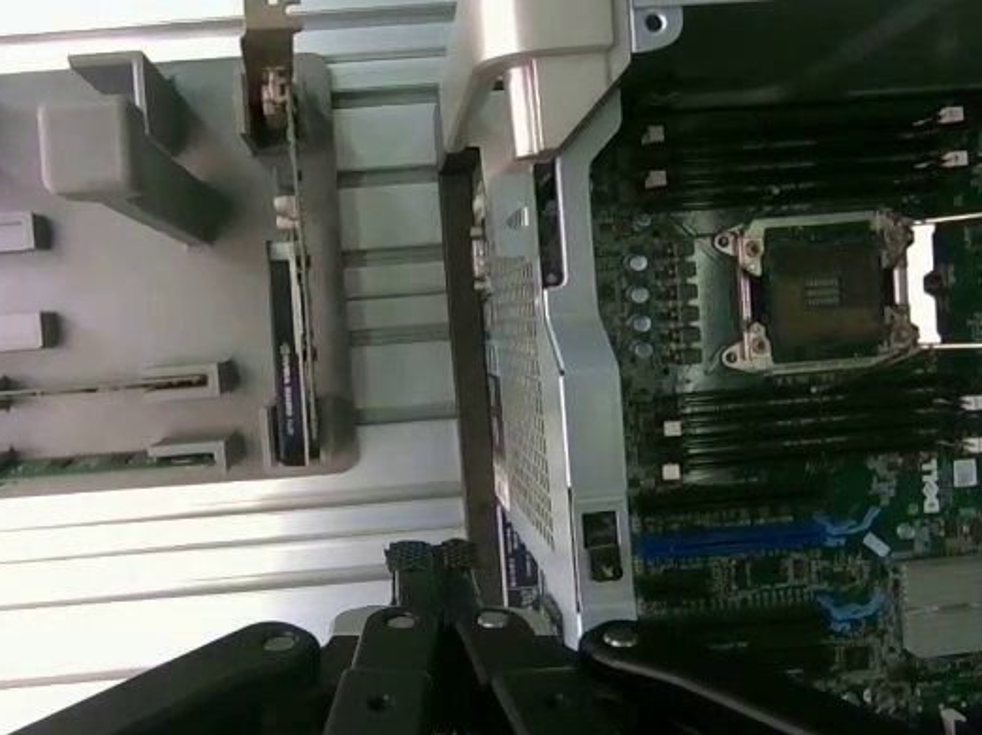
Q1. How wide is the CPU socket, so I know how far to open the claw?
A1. 82 millimetres

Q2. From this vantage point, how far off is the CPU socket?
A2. 356 millimetres

